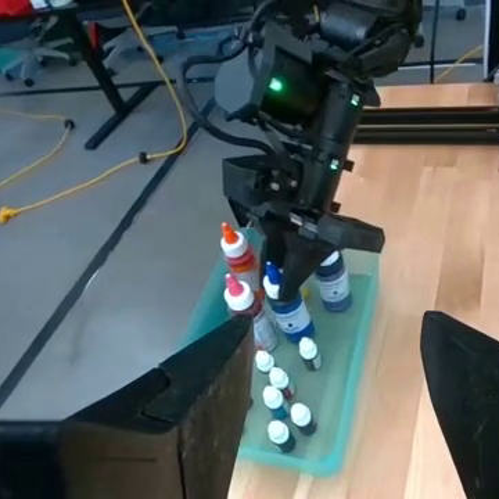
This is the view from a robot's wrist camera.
As viewed by the camera, the gripper fingers sit, relative to the tiny bottle located at (302, 417), on the right.
Decreasing the gripper's distance from the blue bottle located at (290, 311) requires a lateral move to the left.
